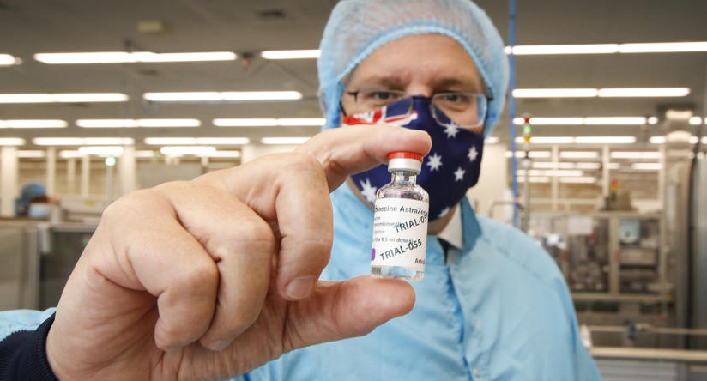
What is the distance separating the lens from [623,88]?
7.67 m

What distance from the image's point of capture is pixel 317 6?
5.29 meters

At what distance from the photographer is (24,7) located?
17.9 ft

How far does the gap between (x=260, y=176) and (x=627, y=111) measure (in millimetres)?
9672

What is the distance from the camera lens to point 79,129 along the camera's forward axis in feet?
36.9

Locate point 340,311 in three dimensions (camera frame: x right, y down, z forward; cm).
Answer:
(-2, 15, 64)

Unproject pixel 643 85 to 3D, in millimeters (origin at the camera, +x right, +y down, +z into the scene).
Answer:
(4177, -1516, 7468)

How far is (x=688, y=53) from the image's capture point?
6240 mm

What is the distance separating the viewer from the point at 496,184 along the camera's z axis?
10.7 m

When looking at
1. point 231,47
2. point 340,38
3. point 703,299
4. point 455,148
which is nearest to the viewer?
point 455,148

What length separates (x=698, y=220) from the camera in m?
3.31

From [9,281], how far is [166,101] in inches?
230

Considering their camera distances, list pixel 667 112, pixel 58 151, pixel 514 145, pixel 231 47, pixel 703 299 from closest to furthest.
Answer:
pixel 514 145 < pixel 703 299 < pixel 231 47 < pixel 667 112 < pixel 58 151

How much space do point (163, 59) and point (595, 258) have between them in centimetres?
616

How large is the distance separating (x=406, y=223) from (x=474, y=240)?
0.62m

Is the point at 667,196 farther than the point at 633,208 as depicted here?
No

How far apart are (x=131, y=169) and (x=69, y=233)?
8.45 metres

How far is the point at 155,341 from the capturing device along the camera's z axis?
0.59 m

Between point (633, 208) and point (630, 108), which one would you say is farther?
point (630, 108)

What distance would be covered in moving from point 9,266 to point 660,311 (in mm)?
6821

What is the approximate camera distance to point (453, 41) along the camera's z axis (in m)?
1.28

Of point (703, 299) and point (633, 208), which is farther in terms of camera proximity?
point (633, 208)

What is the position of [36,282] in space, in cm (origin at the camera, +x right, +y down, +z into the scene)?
(-215, 63, 359)
